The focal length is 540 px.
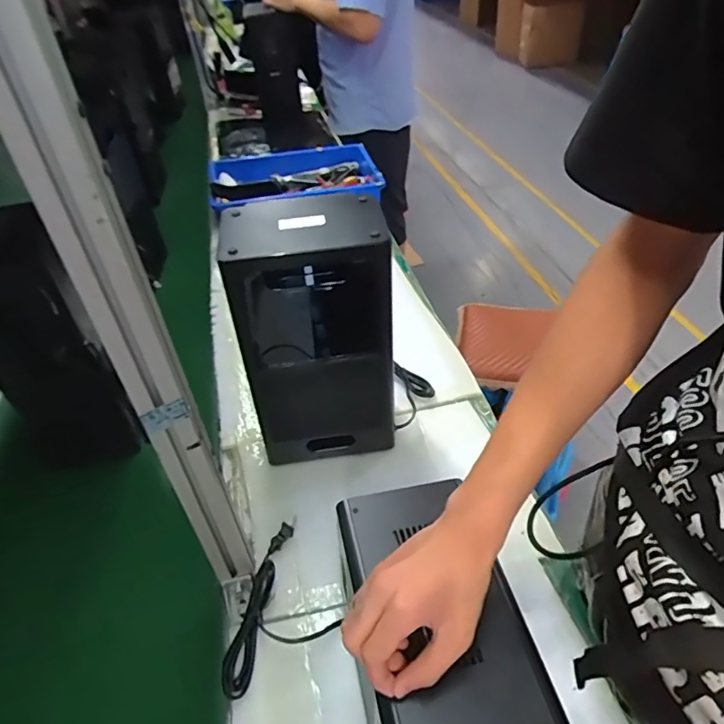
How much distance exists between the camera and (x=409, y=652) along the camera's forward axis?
0.405 metres

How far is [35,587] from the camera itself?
0.867 meters

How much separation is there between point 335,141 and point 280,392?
1.358 metres

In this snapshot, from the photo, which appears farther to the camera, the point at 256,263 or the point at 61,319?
the point at 61,319

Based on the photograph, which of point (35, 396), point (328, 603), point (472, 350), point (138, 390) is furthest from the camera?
point (472, 350)

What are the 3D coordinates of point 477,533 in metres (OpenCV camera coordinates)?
(0.086, 0.128, 0.405)

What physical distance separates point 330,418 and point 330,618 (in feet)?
0.849

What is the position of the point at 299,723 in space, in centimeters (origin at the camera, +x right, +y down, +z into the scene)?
(-6.6, 37.9, 57.0)

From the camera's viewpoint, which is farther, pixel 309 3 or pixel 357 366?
pixel 309 3

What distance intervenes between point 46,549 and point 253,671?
1.564ft

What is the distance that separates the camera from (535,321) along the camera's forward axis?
1.250 meters

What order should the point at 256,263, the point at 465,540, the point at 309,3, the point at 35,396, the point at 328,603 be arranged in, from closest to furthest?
the point at 465,540
the point at 256,263
the point at 328,603
the point at 35,396
the point at 309,3

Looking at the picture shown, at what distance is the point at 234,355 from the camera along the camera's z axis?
1.027 meters

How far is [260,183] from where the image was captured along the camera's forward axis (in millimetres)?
1483

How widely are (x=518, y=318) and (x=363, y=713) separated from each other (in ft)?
3.049

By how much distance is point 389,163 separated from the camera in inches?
69.60

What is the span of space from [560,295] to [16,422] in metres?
2.048

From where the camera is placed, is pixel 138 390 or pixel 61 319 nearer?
pixel 138 390

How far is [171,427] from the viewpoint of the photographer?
486 millimetres

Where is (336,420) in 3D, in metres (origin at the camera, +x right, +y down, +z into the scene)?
(-0.036, 0.084, 0.781)

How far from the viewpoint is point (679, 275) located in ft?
1.254

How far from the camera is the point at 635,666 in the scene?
1.180 feet

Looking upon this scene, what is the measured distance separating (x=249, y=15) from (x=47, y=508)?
155.9 centimetres
